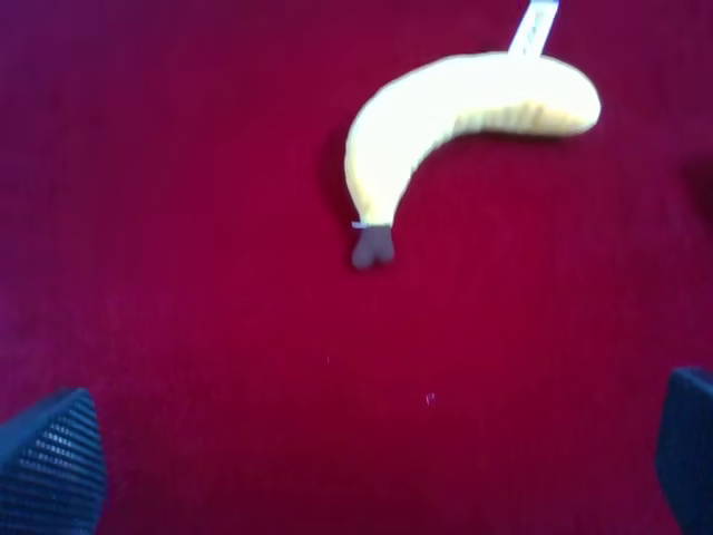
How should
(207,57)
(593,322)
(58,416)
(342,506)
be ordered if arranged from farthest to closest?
(207,57)
(593,322)
(342,506)
(58,416)

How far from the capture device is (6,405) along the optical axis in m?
0.41

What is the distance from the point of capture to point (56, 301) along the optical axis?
0.43 metres

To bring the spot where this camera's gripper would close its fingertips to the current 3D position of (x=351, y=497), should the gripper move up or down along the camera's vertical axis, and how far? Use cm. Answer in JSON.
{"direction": "down", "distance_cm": 9.9}

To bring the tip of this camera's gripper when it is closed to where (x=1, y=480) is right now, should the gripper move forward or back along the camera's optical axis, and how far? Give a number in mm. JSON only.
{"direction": "back", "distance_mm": 29}

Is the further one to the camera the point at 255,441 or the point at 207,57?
the point at 207,57

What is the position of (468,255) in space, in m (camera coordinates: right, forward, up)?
(0.068, 0.425, 0.008)

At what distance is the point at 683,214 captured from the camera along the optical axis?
42.8cm

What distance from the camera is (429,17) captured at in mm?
485

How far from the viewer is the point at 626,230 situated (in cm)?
42.6

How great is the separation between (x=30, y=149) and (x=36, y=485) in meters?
0.42

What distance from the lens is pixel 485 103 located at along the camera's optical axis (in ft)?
1.40

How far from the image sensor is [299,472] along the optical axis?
385 mm

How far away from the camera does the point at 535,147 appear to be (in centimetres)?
44.8

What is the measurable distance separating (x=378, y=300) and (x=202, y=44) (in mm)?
228

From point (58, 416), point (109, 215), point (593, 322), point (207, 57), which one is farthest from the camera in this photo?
point (207, 57)

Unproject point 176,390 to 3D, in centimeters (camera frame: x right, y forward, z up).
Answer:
(-10.8, 40.4, -7.2)

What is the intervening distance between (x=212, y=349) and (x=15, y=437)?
31.8 centimetres

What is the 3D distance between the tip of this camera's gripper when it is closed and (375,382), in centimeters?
28.3

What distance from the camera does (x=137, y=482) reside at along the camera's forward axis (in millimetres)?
387

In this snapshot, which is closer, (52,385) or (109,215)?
(52,385)

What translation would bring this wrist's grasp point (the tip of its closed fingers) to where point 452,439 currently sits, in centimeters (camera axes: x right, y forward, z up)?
(4.9, 26.7, -6.9)

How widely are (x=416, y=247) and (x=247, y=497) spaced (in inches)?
7.00

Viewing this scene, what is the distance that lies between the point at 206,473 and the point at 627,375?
24.8 centimetres

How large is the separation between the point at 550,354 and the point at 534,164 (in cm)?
12.6

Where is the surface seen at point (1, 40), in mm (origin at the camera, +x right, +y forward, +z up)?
(-259, 495, 165)
